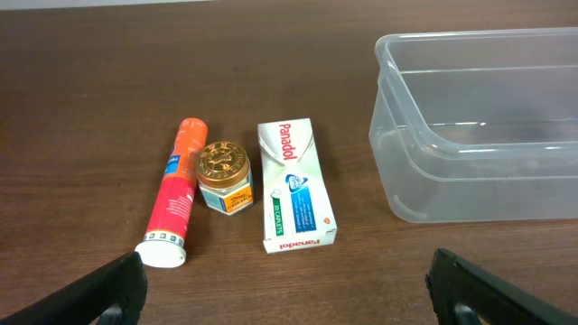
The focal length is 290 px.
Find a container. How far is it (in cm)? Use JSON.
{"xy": [474, 130], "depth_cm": 30.9}
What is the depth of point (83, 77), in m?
0.387
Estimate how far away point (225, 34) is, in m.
0.456
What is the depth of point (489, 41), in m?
0.243
